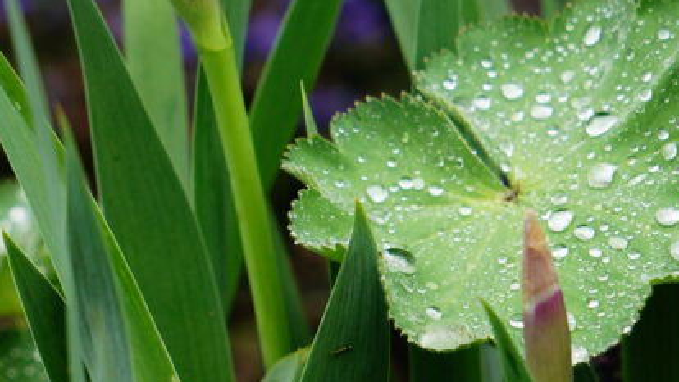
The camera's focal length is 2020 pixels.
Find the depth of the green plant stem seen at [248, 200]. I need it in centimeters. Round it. Somewhere near 40 centimeters.
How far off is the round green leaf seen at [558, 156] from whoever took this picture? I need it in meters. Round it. Roughly 0.40 meters.
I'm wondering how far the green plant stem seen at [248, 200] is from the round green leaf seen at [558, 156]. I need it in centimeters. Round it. About 6 centimeters apart.
